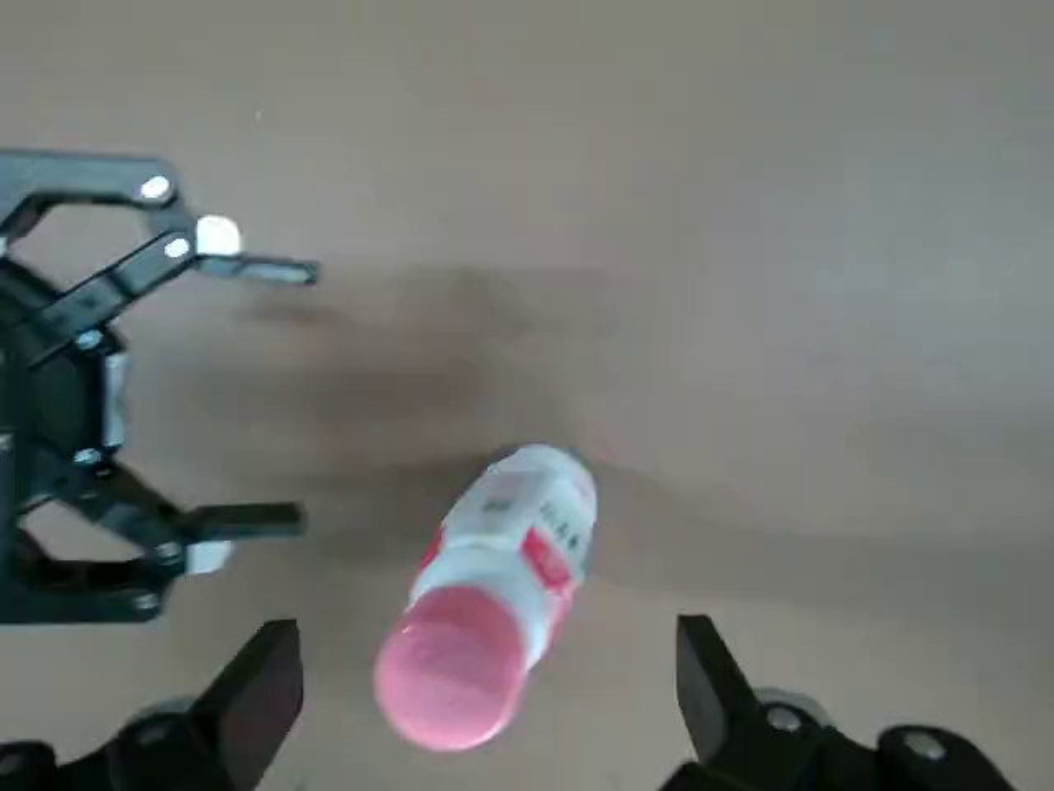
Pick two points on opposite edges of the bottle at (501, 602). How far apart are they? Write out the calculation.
Real size ≈ 4.8 cm
Edges: (421, 564), (555, 629)
Size in the image = √((555 − 421)² + (629 − 564)²) = 149 px
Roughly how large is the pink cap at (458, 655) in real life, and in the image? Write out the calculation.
Real size ≈ 4.2 cm
Edges: (416, 741), (489, 595)
Size in the image = √((489 − 416)² + (741 − 595)²) = 163 px
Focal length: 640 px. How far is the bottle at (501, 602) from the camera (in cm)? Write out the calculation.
Distance = focal length × real size ÷ size in the image = 640 × 4.8 ÷ 149 = 20.6 cm
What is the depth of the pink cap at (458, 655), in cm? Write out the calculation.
Distance = focal length × real size ÷ size in the image = 640 × 4.2 ÷ 163 = 16.5 cm
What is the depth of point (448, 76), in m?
0.353
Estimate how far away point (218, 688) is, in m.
0.110
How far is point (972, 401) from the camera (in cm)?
33.0
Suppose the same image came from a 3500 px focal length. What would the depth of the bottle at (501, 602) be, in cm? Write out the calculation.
Distance = focal length × real size ÷ size in the image = 3500 × 4.8 ÷ 149 = 112.8 cm
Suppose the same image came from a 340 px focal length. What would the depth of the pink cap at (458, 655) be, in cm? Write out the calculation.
Distance = focal length × real size ÷ size in the image = 340 × 4.2 ÷ 163 = 8.8 cm
